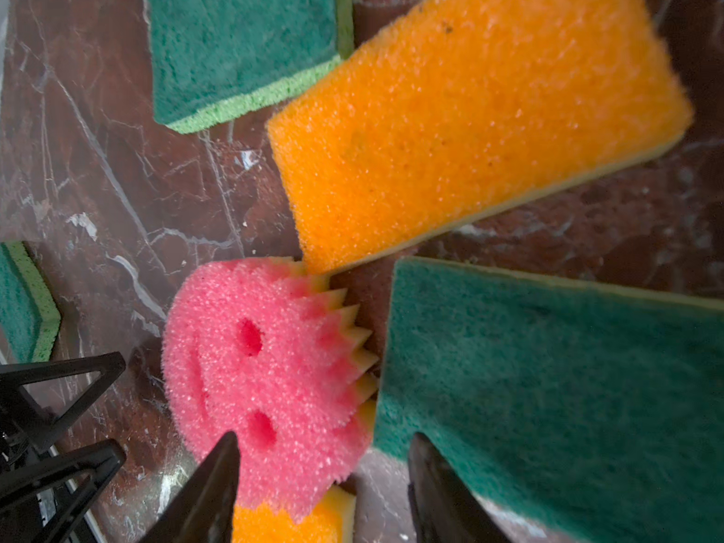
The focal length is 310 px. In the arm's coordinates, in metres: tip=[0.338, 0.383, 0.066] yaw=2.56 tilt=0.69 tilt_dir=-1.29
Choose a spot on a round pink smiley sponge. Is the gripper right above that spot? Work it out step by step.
Round pink smiley sponge: pixel (264, 358)
Spot straight below the gripper: (347, 414)
Error right in the image ≈ -0.033 m
Error up in the image ≈ 0.015 m
Image right, in the arm's axes = (cos(yaw), sin(yaw)) = (cos(2.56), sin(2.56)) = (-0.836, 0.549)
Image up, in the arm's axes = (-sin(yaw), cos(yaw)) = (-0.549, -0.836)
Move = error right × image right + error up × image up = -0.033 × (-0.836, 0.549) + 0.015 × (-0.549, -0.836) = (0.019, -0.031) m
Goal = tip + move = (0.338, 0.383) + (0.019, -0.031) = (0.357, 0.352) m
Distance to move = √(0.019² + (-0.031)²) = 0.036 m
Lined up (within 0.02 m)? 0.036 ≥ 0.02, so no
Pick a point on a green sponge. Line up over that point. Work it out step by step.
Green sponge: pixel (592, 399)
Spot straight below the gripper: (347, 414)
Error right in the image ≈ 0.070 m
Error up in the image ≈ 0.015 m
Image right, in the arm's axes = (cos(yaw), sin(yaw)) = (cos(2.56), sin(2.56)) = (-0.836, 0.549)
Image up, in the arm's axes = (-sin(yaw), cos(yaw)) = (-0.549, -0.836)
Move = error right × image right + error up × image up = 0.070 × (-0.836, 0.549) + 0.015 × (-0.549, -0.836) = (-0.067, 0.026) m
Goal = tip + move = (0.338, 0.383) + (-0.067, 0.026) = (0.271, 0.409) m
Distance to move = √((-0.067)² + 0.026²) = 0.072 m
Lined up to begin with (within 0.02 m)? 0.072 ≥ 0.02, so no
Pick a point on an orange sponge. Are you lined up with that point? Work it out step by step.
Orange sponge: pixel (512, 92)
Spot straight below the gripper: (347, 414)
Error right in the image ≈ 0.050 m
Error up in the image ≈ 0.095 m
Image right, in the arm's axes = (cos(yaw), sin(yaw)) = (cos(2.56), sin(2.56)) = (-0.836, 0.549)
Image up, in the arm's axes = (-sin(yaw), cos(yaw)) = (-0.549, -0.836)
Move = error right × image right + error up × image up = 0.050 × (-0.836, 0.549) + 0.095 × (-0.549, -0.836) = (-0.094, -0.052) m
Goal = tip + move = (0.338, 0.383) + (-0.094, -0.052) = (0.244, 0.331) m
Distance to move = √((-0.094)² + (-0.052)²) = 0.107 m
Lined up (within 0.02 m)? 0.107 ≥ 0.02, so no
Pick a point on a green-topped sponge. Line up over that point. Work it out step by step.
Green-topped sponge: pixel (17, 294)
Spot straight below the gripper: (347, 414)
Error right in the image ≈ -0.356 m
Error up in the image ≈ 0.019 m
Image right, in the arm's axes = (cos(yaw), sin(yaw)) = (cos(2.56), sin(2.56)) = (-0.836, 0.549)
Image up, in the arm's axes = (-sin(yaw), cos(yaw)) = (-0.549, -0.836)
Move = error right × image right + error up × image up = -0.356 × (-0.836, 0.549) + 0.019 × (-0.549, -0.836) = (0.287, -0.211) m
Goal = tip + move = (0.338, 0.383) + (0.287, -0.211) = (0.625, 0.172) m
Distance to move = √(0.287² + (-0.211)²) = 0.356 m
Lined up to begin with (within 0.02 m)? 0.356 ≥ 0.02, so no
